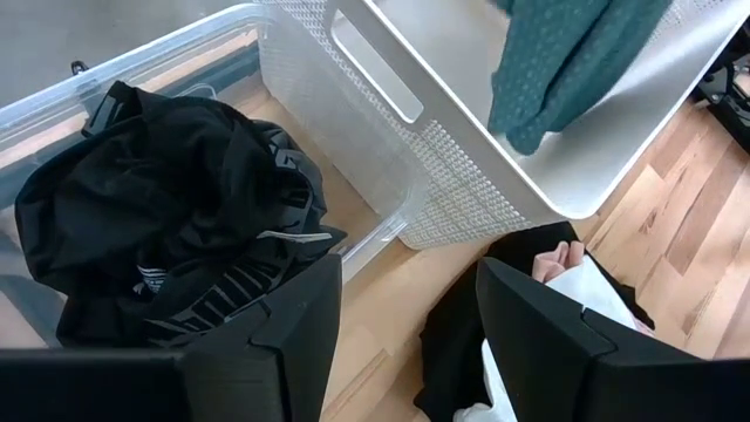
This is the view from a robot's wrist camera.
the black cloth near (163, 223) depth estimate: 20.2 centimeters.
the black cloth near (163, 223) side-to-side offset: 12.5 centimeters left.
